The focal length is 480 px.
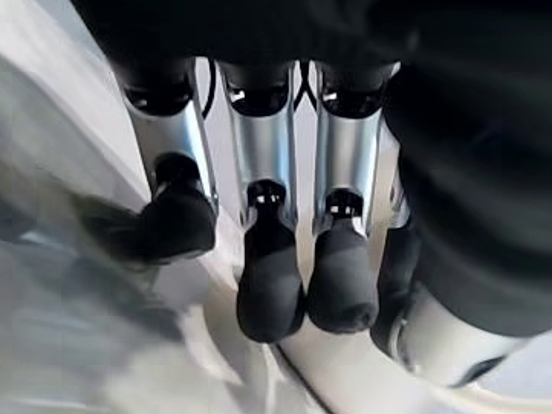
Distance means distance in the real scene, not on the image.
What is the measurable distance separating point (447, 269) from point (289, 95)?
0.077 m

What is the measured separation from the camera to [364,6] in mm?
66

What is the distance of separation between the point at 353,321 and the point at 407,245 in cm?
2.6

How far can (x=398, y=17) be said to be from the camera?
0.203 ft

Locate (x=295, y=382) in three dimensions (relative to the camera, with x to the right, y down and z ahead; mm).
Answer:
(8, 77, 200)

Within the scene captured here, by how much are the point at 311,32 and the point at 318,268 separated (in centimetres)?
7.2

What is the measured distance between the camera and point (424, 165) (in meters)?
0.075

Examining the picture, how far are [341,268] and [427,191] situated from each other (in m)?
0.059

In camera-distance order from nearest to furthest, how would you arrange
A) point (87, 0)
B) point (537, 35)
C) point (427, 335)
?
point (537, 35) → point (87, 0) → point (427, 335)

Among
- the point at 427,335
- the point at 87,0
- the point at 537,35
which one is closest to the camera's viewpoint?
the point at 537,35

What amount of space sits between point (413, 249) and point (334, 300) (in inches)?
1.02

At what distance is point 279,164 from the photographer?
145 mm

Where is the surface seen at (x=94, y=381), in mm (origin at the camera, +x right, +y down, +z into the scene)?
(-35, 34, 91)

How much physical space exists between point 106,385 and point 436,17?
0.085 meters

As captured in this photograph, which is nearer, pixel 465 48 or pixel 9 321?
pixel 465 48

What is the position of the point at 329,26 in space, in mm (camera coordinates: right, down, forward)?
(8, -27, 78)

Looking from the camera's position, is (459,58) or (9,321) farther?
(9,321)

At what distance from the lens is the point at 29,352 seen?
83mm

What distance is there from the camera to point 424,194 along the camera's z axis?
0.078 metres

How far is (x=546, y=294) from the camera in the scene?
75 mm

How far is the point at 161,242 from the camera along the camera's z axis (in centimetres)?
13.3

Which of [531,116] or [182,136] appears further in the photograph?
[182,136]

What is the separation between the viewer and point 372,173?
141mm
